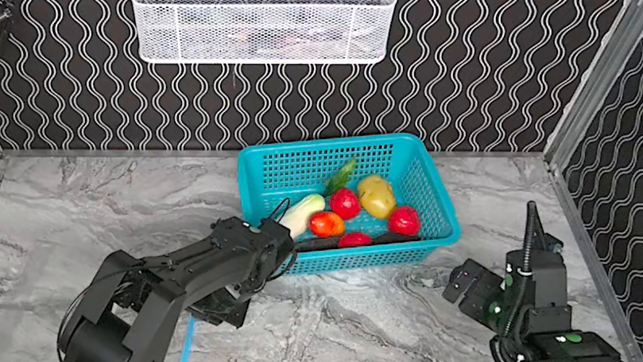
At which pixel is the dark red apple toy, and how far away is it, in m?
(346, 204), 1.083 m
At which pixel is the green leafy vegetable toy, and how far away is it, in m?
(338, 181), 1.116 m
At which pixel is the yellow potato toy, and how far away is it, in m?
(375, 196), 1.103 m
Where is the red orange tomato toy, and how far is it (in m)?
(323, 223), 1.049 m
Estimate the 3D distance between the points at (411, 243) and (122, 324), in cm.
54.4
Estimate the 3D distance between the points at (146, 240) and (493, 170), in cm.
70.9
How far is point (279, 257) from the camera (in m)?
0.869
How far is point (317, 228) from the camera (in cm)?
104.5
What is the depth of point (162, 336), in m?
0.585
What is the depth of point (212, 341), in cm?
96.9
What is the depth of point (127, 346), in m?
0.575
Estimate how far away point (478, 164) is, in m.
1.220
